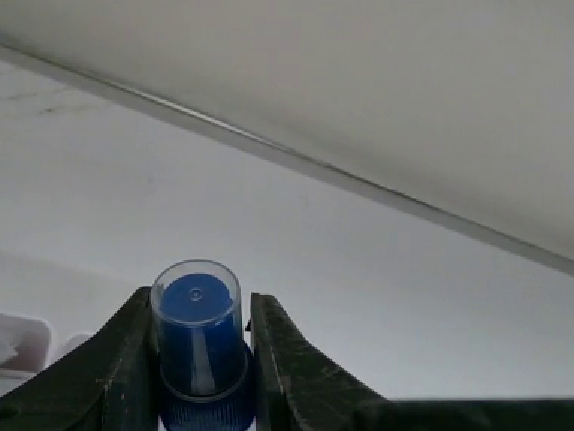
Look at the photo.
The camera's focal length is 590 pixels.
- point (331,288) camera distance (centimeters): 51.3
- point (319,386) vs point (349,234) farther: point (349,234)
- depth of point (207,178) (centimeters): 50.0
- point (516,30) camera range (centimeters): 44.5
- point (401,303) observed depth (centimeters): 54.5
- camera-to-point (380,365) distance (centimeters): 50.2
